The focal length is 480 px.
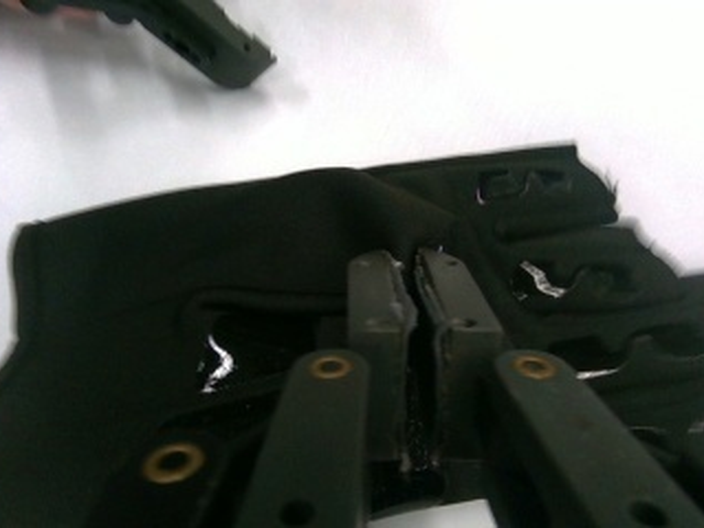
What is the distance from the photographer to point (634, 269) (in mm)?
128

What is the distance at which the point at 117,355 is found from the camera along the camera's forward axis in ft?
0.384

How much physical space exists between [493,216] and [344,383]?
87mm

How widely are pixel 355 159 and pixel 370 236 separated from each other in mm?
58

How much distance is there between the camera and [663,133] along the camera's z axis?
0.558 ft

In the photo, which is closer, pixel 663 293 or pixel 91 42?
pixel 663 293

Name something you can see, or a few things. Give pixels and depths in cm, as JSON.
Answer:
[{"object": "black glove", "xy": [260, 287], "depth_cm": 12.1}]

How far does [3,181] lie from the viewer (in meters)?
0.166

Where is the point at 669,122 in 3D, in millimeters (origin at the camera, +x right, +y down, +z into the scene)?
(117, -52, 172)

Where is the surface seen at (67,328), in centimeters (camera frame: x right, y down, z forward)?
(-7.3, 1.7, 12.4)

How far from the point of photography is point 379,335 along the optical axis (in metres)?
0.077

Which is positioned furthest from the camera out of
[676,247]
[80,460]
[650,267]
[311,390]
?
[676,247]

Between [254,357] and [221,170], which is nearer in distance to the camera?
[254,357]

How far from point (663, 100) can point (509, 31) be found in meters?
0.065

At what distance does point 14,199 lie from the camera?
0.534 feet

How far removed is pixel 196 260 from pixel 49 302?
0.041 metres

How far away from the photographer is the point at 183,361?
0.114 meters

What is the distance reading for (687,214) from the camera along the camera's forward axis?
15.5 centimetres
